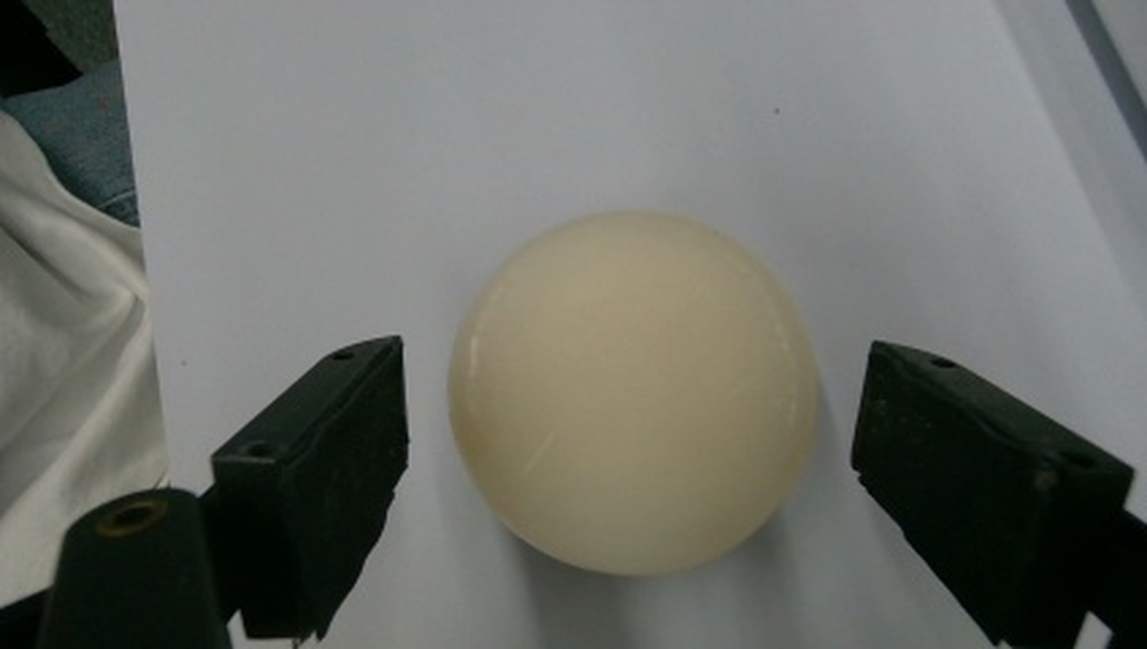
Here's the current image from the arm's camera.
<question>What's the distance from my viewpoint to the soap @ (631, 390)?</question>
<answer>9.5 cm</answer>
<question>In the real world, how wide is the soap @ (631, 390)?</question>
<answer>6.2 cm</answer>
